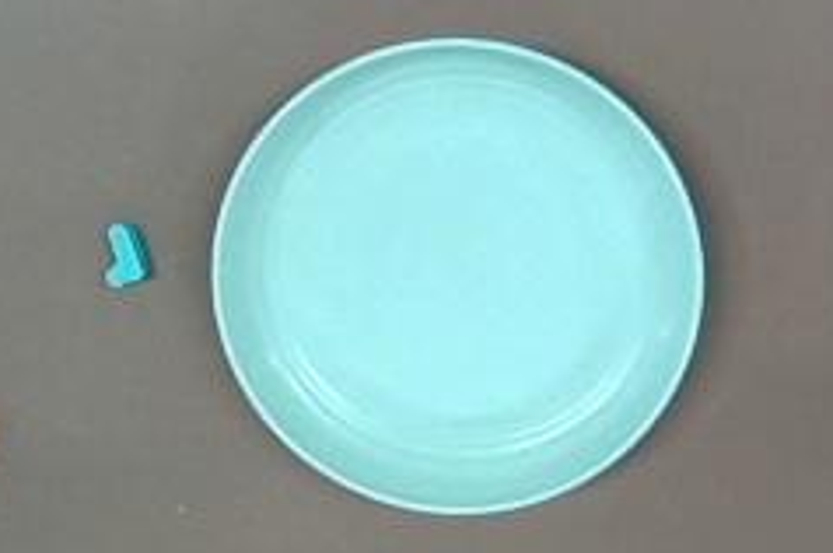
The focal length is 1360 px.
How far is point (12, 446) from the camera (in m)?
0.589
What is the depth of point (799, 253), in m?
0.573
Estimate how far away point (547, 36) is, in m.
0.558
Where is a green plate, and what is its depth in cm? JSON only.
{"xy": [456, 278], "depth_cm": 57.0}
